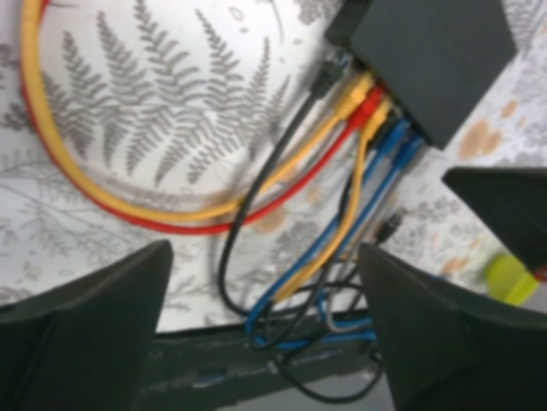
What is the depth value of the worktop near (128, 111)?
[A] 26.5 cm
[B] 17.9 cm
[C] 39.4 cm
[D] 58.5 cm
[B] 17.9 cm
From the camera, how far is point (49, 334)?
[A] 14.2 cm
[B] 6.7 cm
[B] 6.7 cm
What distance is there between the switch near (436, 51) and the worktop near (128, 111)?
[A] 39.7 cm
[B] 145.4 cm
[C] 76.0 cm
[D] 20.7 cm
[D] 20.7 cm
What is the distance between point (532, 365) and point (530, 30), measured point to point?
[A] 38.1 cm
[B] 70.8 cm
[A] 38.1 cm
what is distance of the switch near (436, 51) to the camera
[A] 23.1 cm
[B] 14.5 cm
[A] 23.1 cm
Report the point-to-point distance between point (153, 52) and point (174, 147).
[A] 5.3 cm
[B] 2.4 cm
[A] 5.3 cm
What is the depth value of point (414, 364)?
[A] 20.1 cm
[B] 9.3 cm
[B] 9.3 cm
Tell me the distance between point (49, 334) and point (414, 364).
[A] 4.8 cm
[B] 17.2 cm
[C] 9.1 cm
[C] 9.1 cm
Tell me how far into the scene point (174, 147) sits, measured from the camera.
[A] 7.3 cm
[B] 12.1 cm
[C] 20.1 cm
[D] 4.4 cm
[C] 20.1 cm
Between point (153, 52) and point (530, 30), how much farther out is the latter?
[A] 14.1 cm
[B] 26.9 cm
[A] 14.1 cm
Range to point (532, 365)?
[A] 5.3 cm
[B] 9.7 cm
[A] 5.3 cm
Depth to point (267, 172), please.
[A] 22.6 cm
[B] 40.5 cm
[A] 22.6 cm
